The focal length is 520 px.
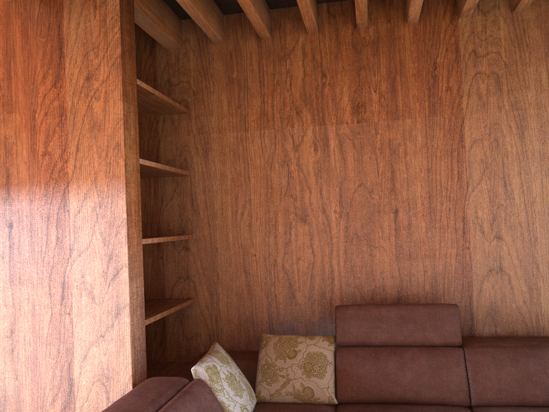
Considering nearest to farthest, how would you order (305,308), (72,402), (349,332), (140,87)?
(72,402) < (140,87) < (349,332) < (305,308)

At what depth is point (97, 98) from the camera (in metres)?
2.31

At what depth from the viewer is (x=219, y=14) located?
2.99 meters

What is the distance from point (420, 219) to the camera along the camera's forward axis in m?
2.85

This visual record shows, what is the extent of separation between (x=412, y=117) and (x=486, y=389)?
1.45 meters

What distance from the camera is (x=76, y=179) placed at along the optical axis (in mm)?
2316

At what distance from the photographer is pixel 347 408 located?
245 cm

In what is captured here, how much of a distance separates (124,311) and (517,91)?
2.30m

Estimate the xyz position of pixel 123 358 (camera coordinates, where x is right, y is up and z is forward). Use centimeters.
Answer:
(-66, -67, 225)

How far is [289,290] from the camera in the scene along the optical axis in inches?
117

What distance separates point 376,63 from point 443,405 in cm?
183

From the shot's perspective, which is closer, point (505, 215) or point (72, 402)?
point (72, 402)

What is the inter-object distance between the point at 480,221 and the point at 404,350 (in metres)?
0.82

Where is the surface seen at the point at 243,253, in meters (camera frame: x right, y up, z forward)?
(-0.18, -0.28, 3.03)

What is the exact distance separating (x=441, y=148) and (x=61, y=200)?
1.97m

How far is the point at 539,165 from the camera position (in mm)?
2746

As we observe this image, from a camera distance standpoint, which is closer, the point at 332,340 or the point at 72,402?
the point at 72,402

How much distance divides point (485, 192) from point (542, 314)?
0.71 m

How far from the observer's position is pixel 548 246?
2.73 metres

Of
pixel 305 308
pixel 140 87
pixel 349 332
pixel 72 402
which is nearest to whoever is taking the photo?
pixel 72 402

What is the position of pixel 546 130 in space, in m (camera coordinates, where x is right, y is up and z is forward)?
(1.45, 0.40, 2.74)

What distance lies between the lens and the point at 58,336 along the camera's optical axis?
231 cm
